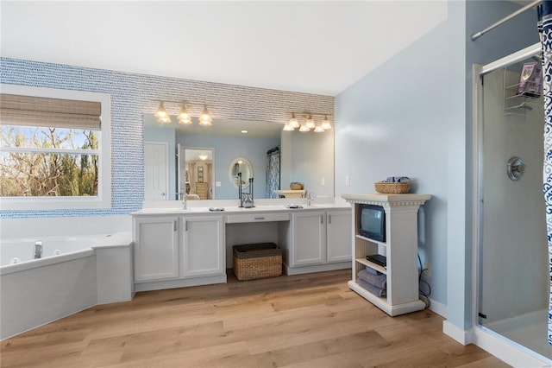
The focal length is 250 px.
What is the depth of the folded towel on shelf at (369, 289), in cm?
231.8
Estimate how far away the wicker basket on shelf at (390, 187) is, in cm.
227.1
